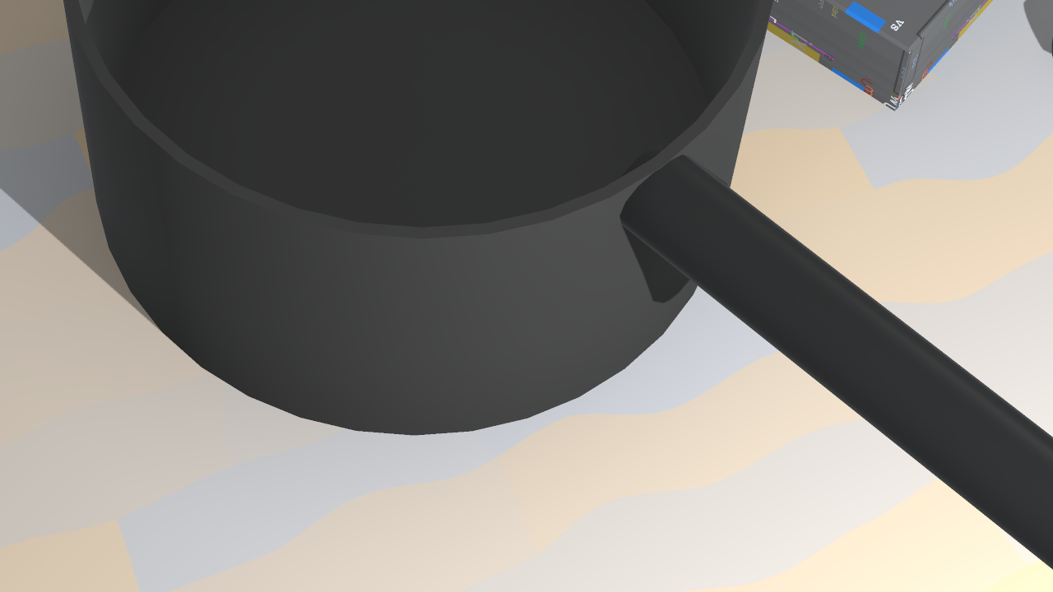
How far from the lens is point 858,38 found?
0.866 meters

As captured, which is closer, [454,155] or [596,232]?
[596,232]

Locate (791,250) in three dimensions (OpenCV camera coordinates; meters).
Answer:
(0.059, -0.010, 0.735)

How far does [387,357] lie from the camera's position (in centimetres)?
78.7

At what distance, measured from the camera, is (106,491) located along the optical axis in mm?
809

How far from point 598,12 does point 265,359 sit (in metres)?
0.148

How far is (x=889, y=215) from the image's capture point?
2.828ft

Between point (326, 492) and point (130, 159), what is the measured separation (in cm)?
10.0

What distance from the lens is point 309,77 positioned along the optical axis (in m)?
0.871

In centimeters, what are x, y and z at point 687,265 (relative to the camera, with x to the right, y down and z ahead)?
(3.6, -0.7, 74.6)

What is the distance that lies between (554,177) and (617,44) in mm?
46

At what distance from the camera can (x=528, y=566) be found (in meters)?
0.804

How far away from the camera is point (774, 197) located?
33.98 inches

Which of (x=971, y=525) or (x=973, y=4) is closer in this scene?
(x=971, y=525)

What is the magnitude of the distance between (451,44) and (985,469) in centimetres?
24.0

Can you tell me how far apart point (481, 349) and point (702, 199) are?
0.073 meters

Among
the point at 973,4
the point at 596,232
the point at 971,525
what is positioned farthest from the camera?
the point at 973,4

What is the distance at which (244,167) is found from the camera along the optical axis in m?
0.855

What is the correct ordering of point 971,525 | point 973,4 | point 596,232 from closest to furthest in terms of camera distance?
point 596,232
point 971,525
point 973,4

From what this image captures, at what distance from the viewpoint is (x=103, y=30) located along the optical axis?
839 mm

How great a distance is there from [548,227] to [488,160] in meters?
0.117

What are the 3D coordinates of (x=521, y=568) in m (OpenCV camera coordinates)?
(-0.001, 0.066, 0.803)
